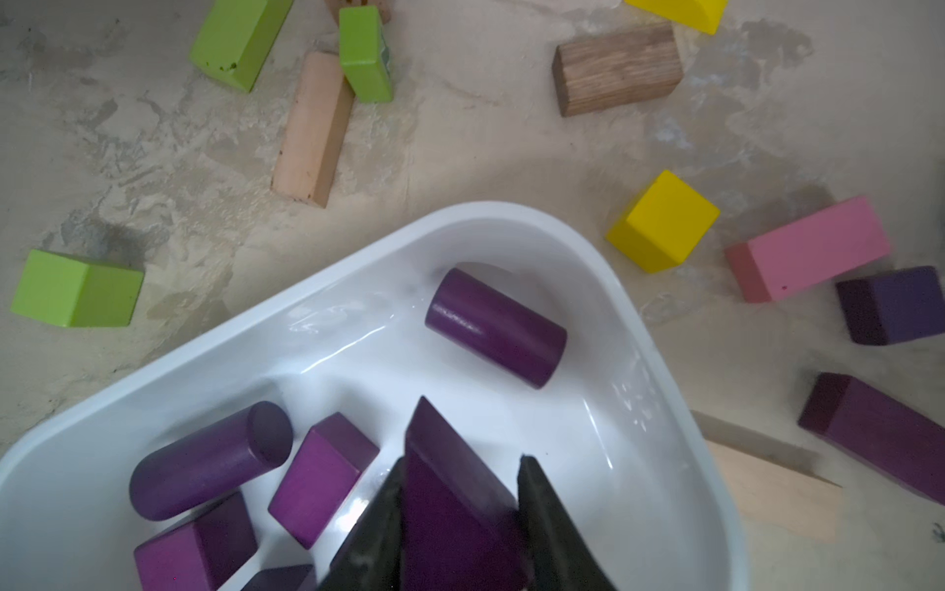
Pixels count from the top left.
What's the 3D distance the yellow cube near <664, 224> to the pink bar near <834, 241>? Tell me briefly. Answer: The distance is about 89mm.
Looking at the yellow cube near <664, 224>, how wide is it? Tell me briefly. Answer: Somewhere near 31mm.
